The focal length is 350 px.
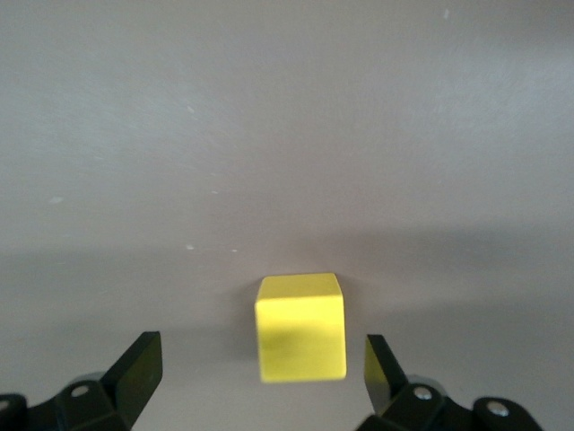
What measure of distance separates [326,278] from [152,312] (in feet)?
0.41

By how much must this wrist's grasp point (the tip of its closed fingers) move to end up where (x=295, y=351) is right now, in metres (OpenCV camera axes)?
(0.014, 0.012, 0.021)

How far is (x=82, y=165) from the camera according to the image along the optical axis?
23.2 cm

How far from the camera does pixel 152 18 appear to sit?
0.22 meters

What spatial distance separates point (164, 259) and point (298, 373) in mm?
118

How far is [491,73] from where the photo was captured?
219mm

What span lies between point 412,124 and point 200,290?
18.0 centimetres

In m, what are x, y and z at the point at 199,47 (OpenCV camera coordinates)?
(-0.058, -0.109, 0.221)

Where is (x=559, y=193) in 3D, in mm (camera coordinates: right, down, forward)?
(178, -15, 226)

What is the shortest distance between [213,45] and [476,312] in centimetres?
25.0

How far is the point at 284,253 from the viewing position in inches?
9.29

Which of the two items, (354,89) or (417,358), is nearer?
(354,89)

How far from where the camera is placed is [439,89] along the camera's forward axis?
0.22 meters

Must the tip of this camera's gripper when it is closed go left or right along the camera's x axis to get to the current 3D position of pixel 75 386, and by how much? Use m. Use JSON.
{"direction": "left", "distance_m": 0.056}

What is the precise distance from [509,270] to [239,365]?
7.80 inches

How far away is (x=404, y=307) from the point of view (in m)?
0.24

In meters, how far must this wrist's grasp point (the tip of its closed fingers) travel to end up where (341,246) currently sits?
0.09

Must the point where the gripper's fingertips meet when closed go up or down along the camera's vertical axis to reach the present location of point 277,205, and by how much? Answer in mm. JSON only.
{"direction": "up", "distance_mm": 68}

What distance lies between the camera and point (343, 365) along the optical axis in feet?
0.60

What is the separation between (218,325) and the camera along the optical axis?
24.3cm

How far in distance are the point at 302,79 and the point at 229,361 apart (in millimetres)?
199

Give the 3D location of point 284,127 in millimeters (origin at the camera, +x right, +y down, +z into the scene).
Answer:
(-3, -58, 226)

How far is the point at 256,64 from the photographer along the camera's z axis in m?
0.22

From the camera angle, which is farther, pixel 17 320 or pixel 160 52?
pixel 17 320

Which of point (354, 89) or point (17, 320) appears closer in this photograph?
point (354, 89)
